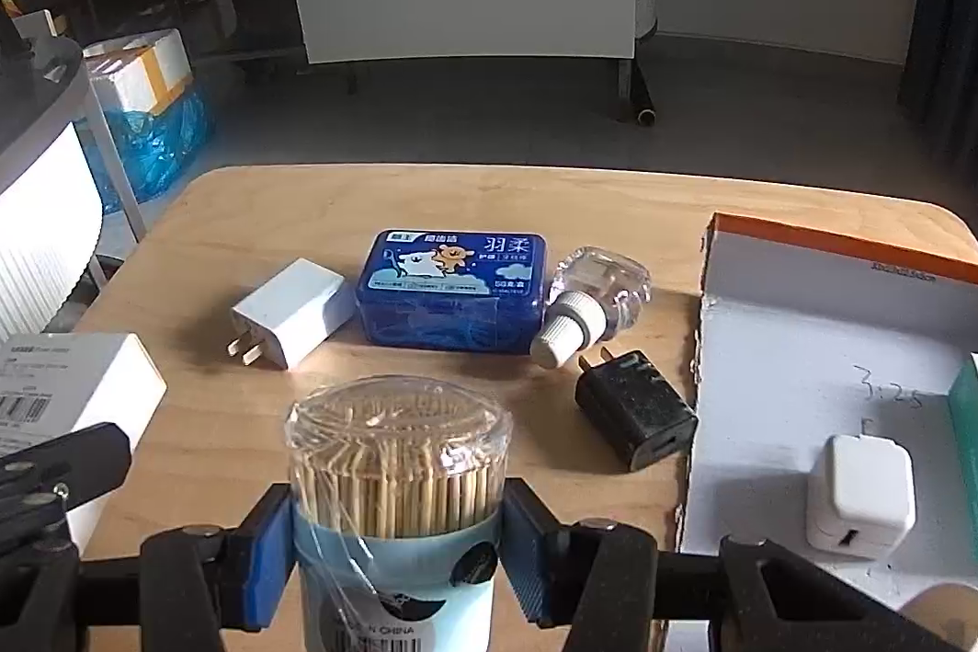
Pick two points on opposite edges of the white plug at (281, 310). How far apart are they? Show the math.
Real size ~ 4.3 cm
Edges: (260, 286), (314, 348)
Size in the image = sqrt((314 - 260)**2 + (348 - 286)**2) = 82 px
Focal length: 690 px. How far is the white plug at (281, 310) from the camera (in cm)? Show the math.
Distance from the camera = focal length * real size / size in the image = 690 * 4.3 / 82 = 36.2 cm
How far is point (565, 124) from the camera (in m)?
1.283
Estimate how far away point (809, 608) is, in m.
0.072
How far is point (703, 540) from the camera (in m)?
0.236
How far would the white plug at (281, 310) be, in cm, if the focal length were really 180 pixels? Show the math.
Distance from the camera = focal length * real size / size in the image = 180 * 4.3 / 82 = 9.4 cm
